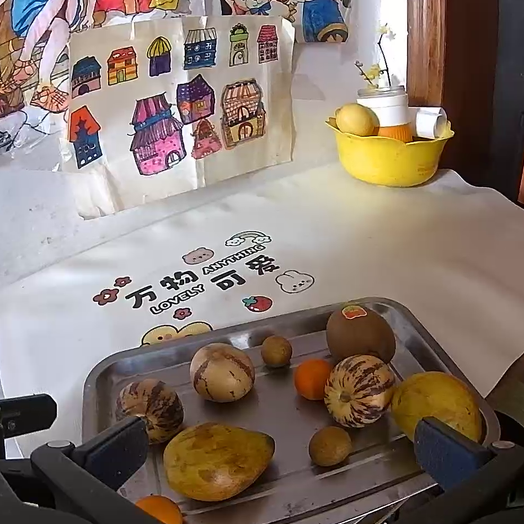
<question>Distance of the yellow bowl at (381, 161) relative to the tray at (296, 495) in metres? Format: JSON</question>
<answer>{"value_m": 0.511}</answer>
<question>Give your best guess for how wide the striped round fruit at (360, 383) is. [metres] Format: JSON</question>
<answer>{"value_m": 0.048}</answer>
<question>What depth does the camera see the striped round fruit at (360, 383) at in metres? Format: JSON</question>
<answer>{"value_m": 0.286}</answer>
